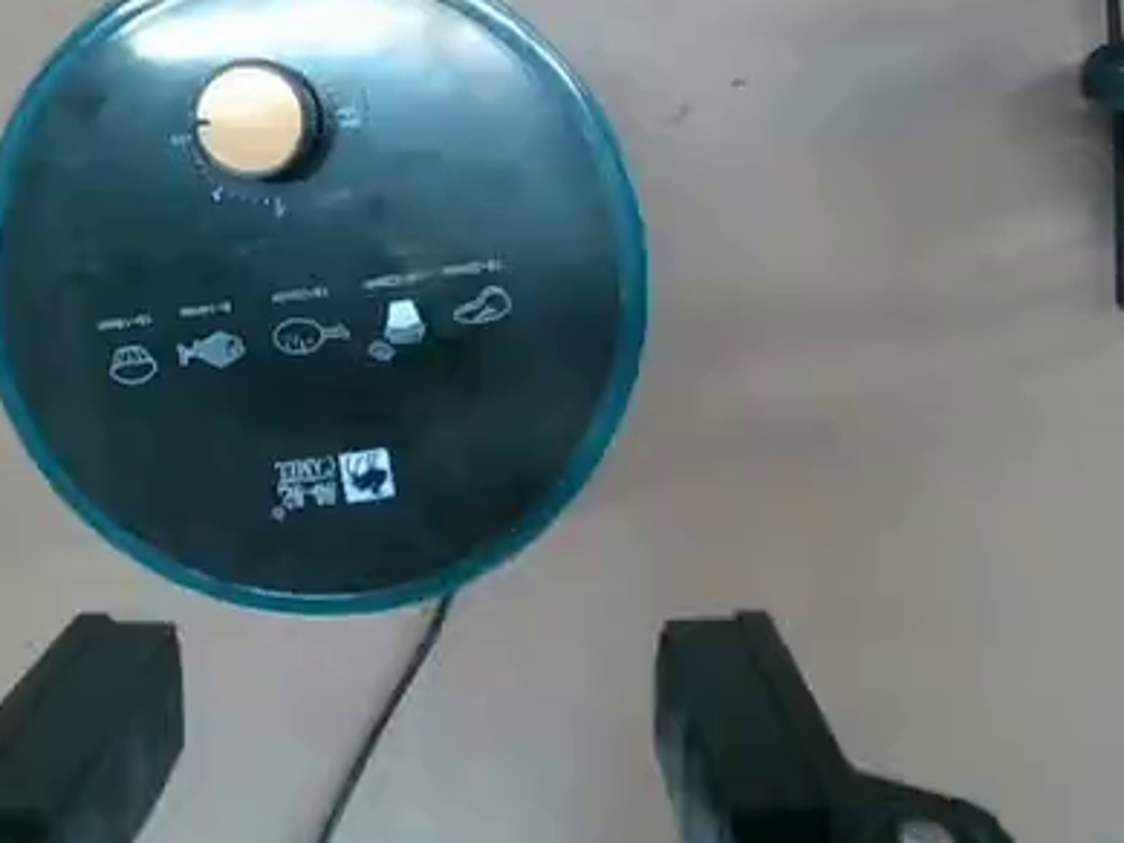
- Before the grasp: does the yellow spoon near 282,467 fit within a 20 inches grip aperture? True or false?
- Not visible.
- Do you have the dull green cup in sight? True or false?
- False.
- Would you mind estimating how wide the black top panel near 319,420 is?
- 8.2 inches.
